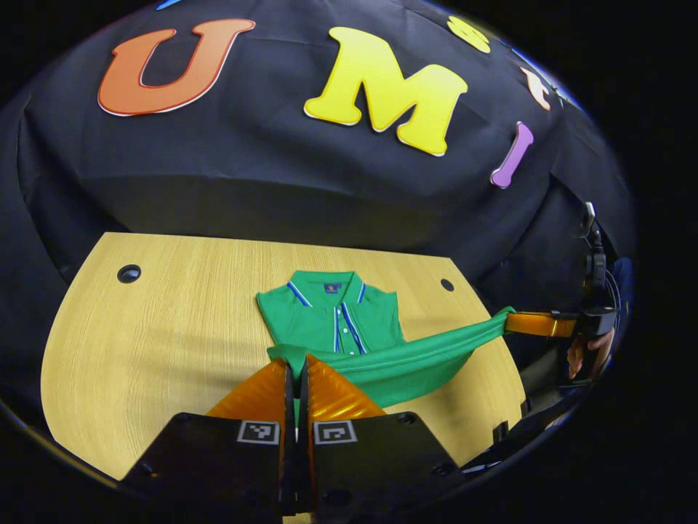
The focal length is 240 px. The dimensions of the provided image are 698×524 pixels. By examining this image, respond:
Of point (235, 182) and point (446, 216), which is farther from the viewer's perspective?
point (446, 216)

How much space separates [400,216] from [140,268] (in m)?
0.624

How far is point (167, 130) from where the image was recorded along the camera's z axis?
26.1cm

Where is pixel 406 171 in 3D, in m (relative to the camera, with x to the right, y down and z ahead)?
(0.143, -0.235, 0.494)

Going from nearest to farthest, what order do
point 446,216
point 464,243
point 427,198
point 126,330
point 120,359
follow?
1. point 120,359
2. point 126,330
3. point 427,198
4. point 446,216
5. point 464,243

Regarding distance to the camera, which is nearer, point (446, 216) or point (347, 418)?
point (347, 418)

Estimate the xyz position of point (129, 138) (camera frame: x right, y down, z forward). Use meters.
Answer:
(-0.393, -0.281, 0.226)

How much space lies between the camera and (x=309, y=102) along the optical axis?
1.068ft

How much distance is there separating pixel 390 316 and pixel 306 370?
0.367m

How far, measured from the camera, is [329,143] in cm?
39.4

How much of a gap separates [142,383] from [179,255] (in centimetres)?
31.6

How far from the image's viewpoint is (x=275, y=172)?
1.320 ft

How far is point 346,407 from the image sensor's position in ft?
0.273

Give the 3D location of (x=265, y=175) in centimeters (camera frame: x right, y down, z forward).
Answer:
(-15.5, -19.4, 40.0)

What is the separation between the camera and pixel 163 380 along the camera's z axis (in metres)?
0.198

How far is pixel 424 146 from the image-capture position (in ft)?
1.474

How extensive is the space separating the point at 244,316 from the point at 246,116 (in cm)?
40.8

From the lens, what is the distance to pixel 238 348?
0.974 ft

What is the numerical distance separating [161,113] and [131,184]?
18.2 centimetres

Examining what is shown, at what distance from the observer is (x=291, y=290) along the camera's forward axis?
0.433 meters

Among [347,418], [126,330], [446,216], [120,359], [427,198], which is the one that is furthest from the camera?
[446,216]

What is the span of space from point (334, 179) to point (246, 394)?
45.3 centimetres
